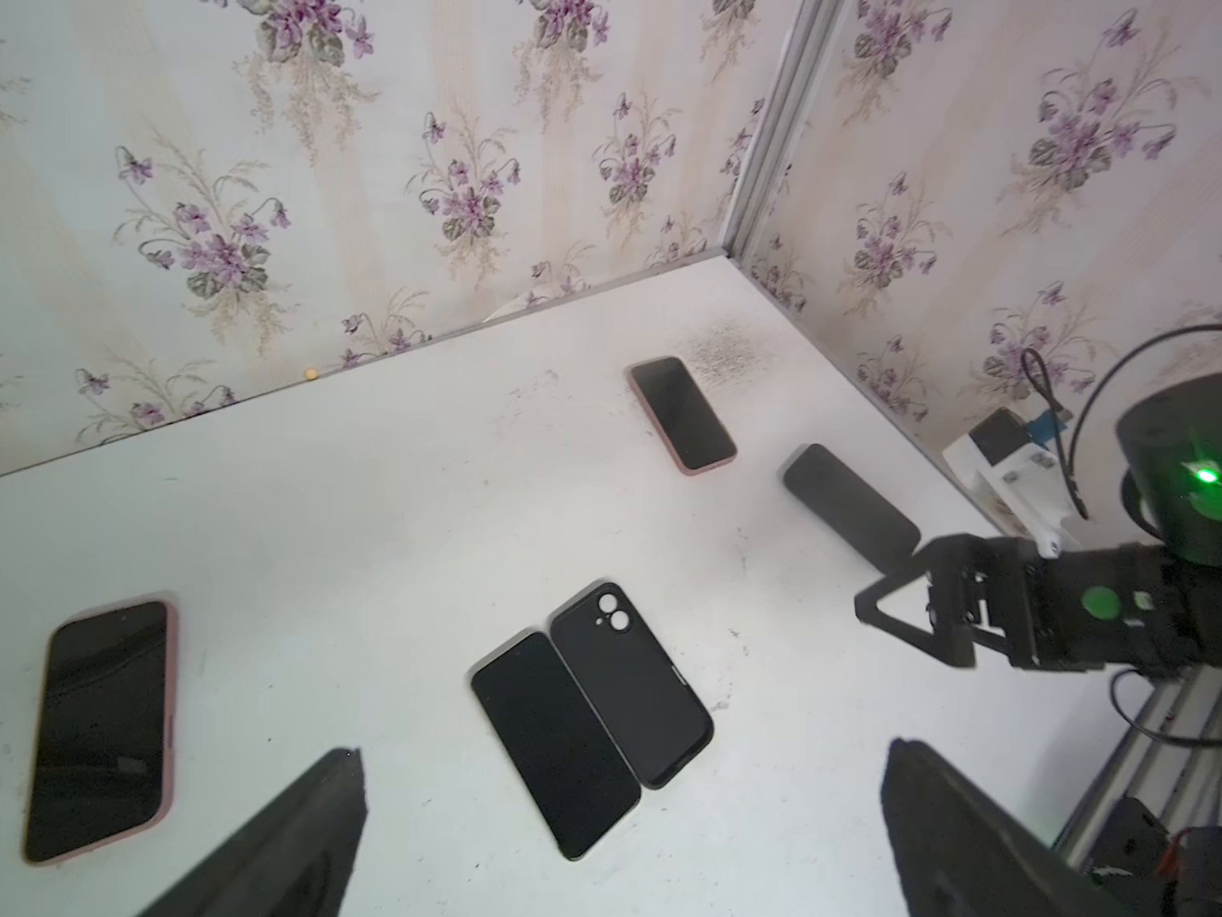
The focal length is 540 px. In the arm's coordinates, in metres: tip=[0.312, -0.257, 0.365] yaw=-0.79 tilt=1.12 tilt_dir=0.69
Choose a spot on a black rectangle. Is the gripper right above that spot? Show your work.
Black rectangle: pixel (567, 760)
Spot straight below the gripper: (542, 866)
Gap right in the image ≈ 0.012 m
Gap up in the image ≈ 0.062 m
Image right, in the arm's axes = (cos(yaw), sin(yaw)) = (cos(-0.79), sin(-0.79)) = (0.704, -0.710)
Image up, in the arm's axes = (-sin(yaw), cos(yaw)) = (0.710, 0.704)
Move = gap right · image right + gap up · image up = 0.012 · (0.704, -0.710) + 0.062 · (0.710, 0.704) = (0.052, 0.035) m
Target = tip + move = (0.312, -0.257) + (0.052, 0.035) = (0.364, -0.222) m
Distance to move = √(0.052² + 0.035²) = 0.063 m
Lined up (within 0.02 m)? 0.063 ≥ 0.02, so no
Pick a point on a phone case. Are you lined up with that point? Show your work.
Phone case: pixel (657, 720)
Spot straight below the gripper: (542, 866)
Gap right in the image ≈ 0.084 m
Gap up in the image ≈ 0.092 m
Image right, in the arm's axes = (cos(yaw), sin(yaw)) = (cos(-0.79), sin(-0.79)) = (0.704, -0.710)
Image up, in the arm's axes = (-sin(yaw), cos(yaw)) = (0.710, 0.704)
Move = gap right · image right + gap up · image up = 0.084 · (0.704, -0.710) + 0.092 · (0.710, 0.704) = (0.124, 0.005) m
Target = tip + move = (0.312, -0.257) + (0.124, 0.005) = (0.436, -0.252) m
Distance to move = √(0.124² + 0.005²) = 0.124 m
Lined up (within 0.02 m)? 0.124 ≥ 0.02, so no
